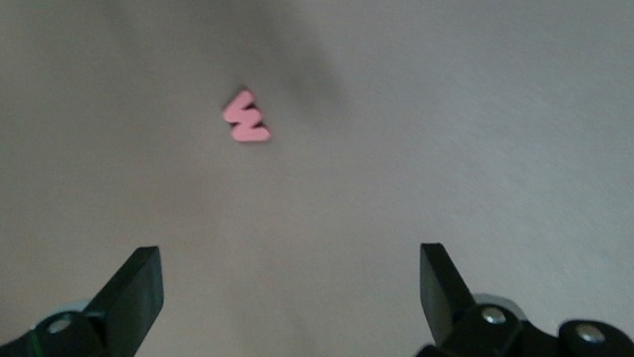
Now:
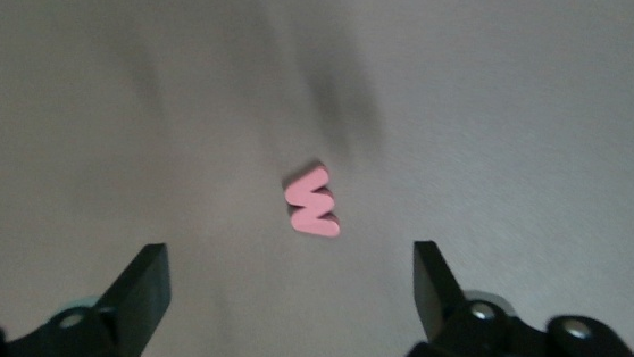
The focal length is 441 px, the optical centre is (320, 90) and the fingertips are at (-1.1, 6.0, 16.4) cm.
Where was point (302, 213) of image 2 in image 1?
[239, 127]
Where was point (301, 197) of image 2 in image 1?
[236, 115]
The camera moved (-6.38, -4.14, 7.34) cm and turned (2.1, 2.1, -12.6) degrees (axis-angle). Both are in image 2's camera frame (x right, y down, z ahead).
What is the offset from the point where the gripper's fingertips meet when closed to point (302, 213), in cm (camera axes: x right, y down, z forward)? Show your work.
Same point in image 1: (239, 127)
Lens distortion: small
Corrected for the turn = (239, 127) rotated by (-2.1, -2.1, 12.6) degrees = (214, 123)
Shift in y = 123 - 213 = -90 px
Pixels from centre = 123 - 90 = 33 px
Depth = (focal length × move down - pixels from centre × move ahead) / shift = (441 × (-4.14) - 33 × 7.34) / (-90) = (-1825.74 - 242.22) / (-90) = -2067.96 / (-90) = 23.0 cm
Right of the camera = (x - centre x) × depth / focal length = (302 - 320) × 23.0 / 441 = -0.9 cm
Down from the camera = (y - centre y) × depth / focal length = (213 - 90) × 23.0 / 441 = 6.4 cm
From the fingertips = (right, down, depth) - fingertips = (-0.9, 6.4, 23.0) - (-1.1, 6.0, 16.4) = (0.2, 0.4, 6.6) cm
Between the fingers? no
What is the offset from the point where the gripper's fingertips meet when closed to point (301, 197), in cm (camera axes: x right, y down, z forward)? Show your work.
Same point in image 1: (236, 115)
Lens distortion: small
Corrected for the turn = (236, 115) rotated by (-2.1, -2.1, 12.6) degrees = (214, 110)
Shift in x = 214 - 301 = -87 px
Pixels from centre = 214 - 320 = -106 px
Depth = (focal length × move right - pixels from centre × move ahead) / shift = (441 × (-6.38) - (-106) × 7.34) / (-87) = (-2813.58 - (-778.04)) / (-87) = -2035.54 / (-87) = 23.4 cm
Right of the camera = (x - centre x) × depth / focal length = (301 - 320) × 23.4 / 441 = -1.0 cm
Down from the camera = (y - centre y) × depth / focal length = (197 - 90) × 23.4 / 441 = 5.7 cm
From the fingertips = (right, down, depth) - fingertips = (-1.0, 5.7, 23.4) - (-1.1, 6.0, 16.4) = (0.1, -0.3, 7.0) cm
Between the fingers? no
